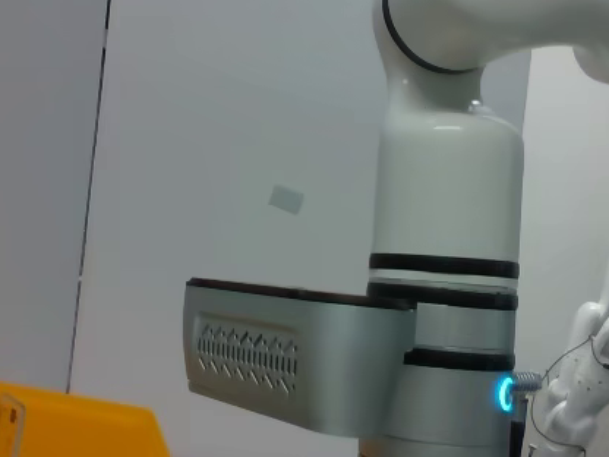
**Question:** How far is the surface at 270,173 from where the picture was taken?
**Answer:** The surface at 270,173 sits about 82.7 centimeters away.

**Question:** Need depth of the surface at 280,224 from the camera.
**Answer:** Roughly 82.5 centimeters.

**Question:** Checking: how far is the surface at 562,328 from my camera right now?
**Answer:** The depth is 243.9 centimeters.

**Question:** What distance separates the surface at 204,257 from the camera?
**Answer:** Looks like 83.9 centimeters.

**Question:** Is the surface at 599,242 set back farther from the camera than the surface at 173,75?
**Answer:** yes

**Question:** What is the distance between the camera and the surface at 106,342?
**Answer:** About 85.7 centimeters from the camera.

